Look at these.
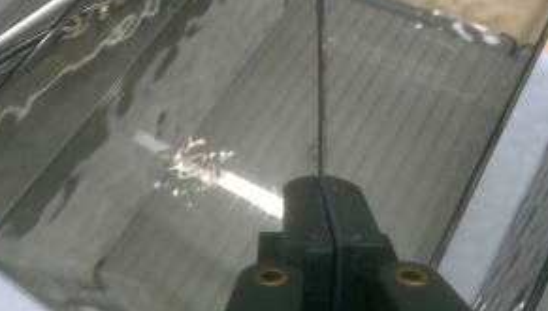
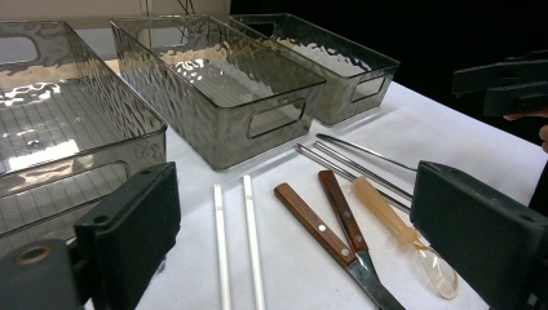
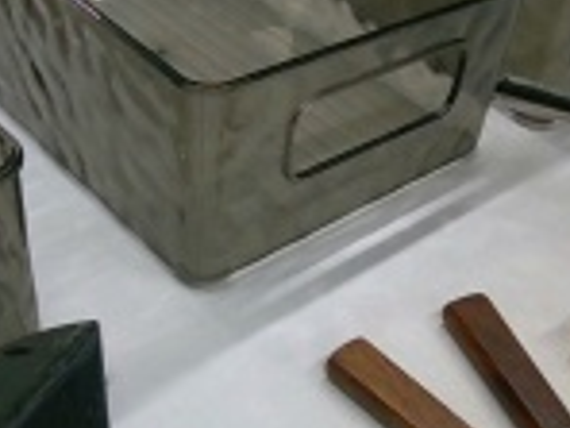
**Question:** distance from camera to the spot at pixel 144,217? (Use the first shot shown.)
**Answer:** approx. 0.237m

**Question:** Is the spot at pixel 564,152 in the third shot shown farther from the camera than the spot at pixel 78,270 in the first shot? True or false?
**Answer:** true

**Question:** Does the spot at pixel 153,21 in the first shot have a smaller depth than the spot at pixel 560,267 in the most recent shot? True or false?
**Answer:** true

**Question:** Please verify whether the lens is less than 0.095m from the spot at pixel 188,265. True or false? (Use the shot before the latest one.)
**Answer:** false

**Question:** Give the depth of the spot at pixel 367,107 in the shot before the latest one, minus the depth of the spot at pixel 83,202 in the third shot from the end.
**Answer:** 0.251m

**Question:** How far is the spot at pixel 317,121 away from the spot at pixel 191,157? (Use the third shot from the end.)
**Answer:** approx. 0.079m

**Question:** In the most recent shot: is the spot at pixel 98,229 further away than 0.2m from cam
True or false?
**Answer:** true

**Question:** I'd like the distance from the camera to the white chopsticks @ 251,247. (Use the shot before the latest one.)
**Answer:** approx. 0.229m

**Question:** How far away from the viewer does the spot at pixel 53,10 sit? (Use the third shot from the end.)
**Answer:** approx. 0.318m

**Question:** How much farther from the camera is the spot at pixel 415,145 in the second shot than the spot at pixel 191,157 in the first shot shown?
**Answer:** 0.153m

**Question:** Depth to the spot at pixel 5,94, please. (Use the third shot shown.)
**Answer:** approx. 0.336m

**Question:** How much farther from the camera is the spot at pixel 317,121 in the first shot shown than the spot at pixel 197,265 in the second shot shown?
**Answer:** 0.039m

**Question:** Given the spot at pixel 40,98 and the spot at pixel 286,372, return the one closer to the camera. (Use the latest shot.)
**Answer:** the spot at pixel 286,372

